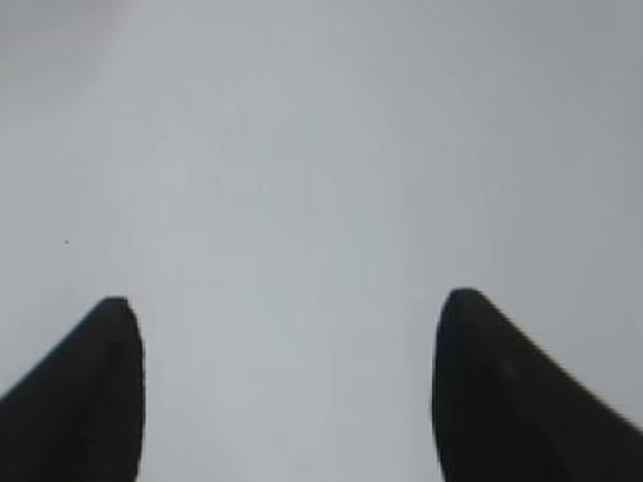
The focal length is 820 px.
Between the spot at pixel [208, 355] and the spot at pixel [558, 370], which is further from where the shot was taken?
The spot at pixel [208, 355].
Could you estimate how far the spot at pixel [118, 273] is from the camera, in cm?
39.3 cm.
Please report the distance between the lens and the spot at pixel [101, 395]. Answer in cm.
9.8 cm.
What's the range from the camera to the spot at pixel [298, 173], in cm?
41.9 cm.
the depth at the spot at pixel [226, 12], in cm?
47.0 cm.
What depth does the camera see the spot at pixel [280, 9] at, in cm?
47.1 cm.
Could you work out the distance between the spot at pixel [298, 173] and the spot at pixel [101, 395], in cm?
32.6 cm.
